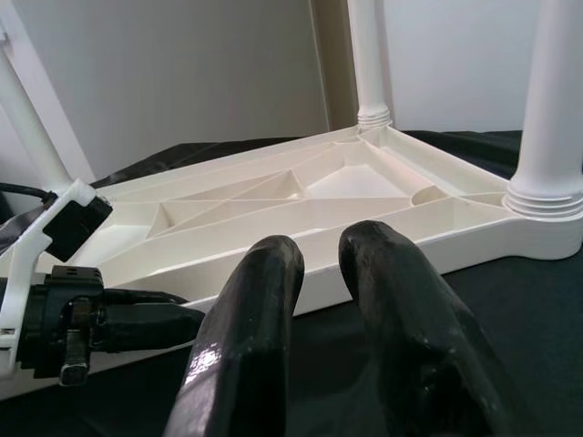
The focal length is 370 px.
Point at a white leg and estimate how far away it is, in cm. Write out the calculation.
Location: (373, 109)
Edge pixels: (355, 64), (380, 62)
Apparent size = √((380 - 355)² + (64 - 62)²) = 25 px
Physical size ≈ 3.3 cm
Depth = focal length · physical size / apparent size = 370 · 3.3 / 25 = 48.8 cm
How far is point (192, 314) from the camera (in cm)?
22.0
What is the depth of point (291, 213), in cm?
32.3
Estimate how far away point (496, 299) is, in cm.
21.9
